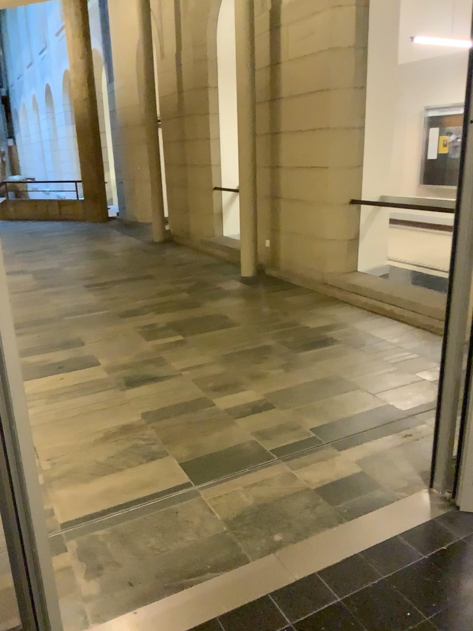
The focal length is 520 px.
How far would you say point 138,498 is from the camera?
2352mm

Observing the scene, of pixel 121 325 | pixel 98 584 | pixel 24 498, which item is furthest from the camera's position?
pixel 121 325

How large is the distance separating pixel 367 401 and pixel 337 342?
104cm

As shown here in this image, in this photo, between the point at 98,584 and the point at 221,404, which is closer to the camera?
the point at 98,584

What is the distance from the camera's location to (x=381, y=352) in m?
3.97

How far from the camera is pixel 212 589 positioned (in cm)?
185

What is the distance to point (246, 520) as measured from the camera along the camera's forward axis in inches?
86.4

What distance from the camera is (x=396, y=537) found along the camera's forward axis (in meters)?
2.07

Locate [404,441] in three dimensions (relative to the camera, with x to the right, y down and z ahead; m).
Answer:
(0.88, 0.70, 2.75)

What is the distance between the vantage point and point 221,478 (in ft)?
8.16

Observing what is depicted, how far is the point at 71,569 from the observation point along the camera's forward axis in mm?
1938

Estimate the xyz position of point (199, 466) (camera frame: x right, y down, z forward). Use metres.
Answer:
(-0.18, 0.78, 2.60)

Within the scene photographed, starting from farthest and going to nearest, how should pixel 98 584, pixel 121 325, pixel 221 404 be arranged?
pixel 121 325 > pixel 221 404 > pixel 98 584

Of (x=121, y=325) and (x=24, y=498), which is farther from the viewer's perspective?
(x=121, y=325)

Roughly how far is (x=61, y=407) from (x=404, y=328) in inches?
112

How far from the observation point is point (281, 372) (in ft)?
12.1

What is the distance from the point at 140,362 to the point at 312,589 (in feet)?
7.73

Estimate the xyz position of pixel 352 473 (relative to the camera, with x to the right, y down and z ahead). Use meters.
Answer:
(0.56, 0.78, 2.49)

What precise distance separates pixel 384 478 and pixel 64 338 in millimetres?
2987

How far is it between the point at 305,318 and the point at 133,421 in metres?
2.23

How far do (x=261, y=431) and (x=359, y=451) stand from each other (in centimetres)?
55

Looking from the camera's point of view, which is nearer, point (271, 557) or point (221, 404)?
point (271, 557)

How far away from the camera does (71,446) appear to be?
9.12ft
